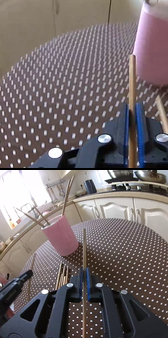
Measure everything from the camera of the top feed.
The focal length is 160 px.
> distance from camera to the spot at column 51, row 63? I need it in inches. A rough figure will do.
11 inches or so.
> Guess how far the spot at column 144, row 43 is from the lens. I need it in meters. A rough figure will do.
Close to 0.20 meters.
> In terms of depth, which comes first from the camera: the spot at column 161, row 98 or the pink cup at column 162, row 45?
The pink cup at column 162, row 45, it seems.
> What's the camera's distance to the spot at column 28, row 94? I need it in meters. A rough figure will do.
Close to 0.23 meters.
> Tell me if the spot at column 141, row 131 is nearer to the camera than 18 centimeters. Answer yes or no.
Yes.
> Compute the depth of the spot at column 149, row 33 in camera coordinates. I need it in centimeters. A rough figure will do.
Its depth is about 18 centimeters.
